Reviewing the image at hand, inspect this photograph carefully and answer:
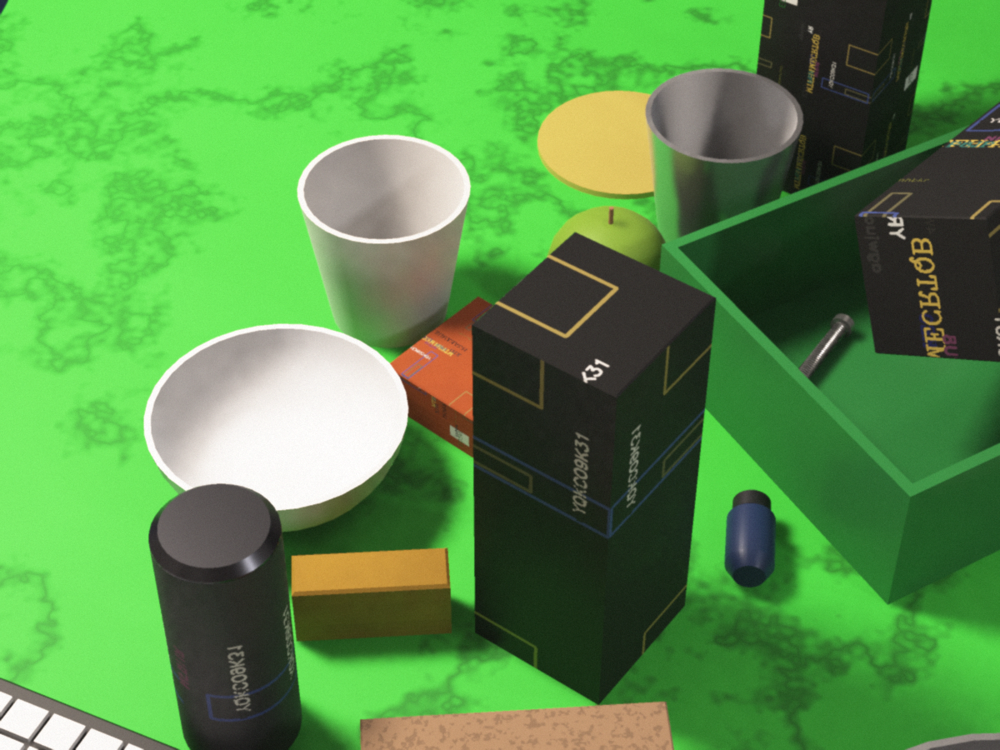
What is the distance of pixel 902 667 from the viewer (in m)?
0.92

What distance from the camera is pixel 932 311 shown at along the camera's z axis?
949 millimetres

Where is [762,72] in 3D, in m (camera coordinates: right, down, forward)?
(0.147, -0.169, 1.126)

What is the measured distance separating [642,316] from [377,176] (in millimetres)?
315

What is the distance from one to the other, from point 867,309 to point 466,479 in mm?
249

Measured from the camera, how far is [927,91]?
1.24 metres

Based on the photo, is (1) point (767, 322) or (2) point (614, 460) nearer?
(2) point (614, 460)

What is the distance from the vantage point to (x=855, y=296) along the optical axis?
1101mm

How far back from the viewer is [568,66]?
4.134 feet

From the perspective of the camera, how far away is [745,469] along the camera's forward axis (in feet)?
3.32

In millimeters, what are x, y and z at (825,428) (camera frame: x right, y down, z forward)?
(152, 25, 941)

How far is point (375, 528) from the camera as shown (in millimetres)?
982

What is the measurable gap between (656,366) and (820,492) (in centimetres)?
20.8

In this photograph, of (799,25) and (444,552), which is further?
(799,25)

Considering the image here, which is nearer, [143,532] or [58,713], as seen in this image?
[58,713]

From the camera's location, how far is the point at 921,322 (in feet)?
3.13

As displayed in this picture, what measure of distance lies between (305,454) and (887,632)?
0.979ft
